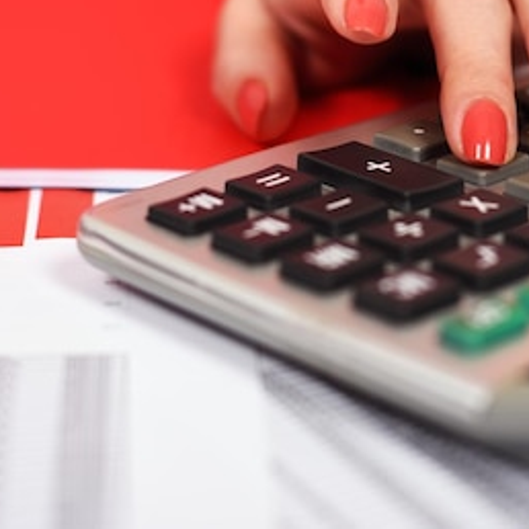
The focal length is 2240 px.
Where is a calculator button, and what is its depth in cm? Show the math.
Position in the image: (380, 175)
Endpoints: (298, 156), (460, 191)
Size in the image = √((460 - 298)² + (191 - 156)²) = 166 px
Actual size ≈ 3.1 cm
Depth = focal length · actual size / size in the image = 2240 · 3.1 / 166 = 41.8 cm
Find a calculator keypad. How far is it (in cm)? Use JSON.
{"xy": [505, 212], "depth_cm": 40.5}
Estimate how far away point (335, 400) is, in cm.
38.6
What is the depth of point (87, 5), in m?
0.594
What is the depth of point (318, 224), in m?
0.405
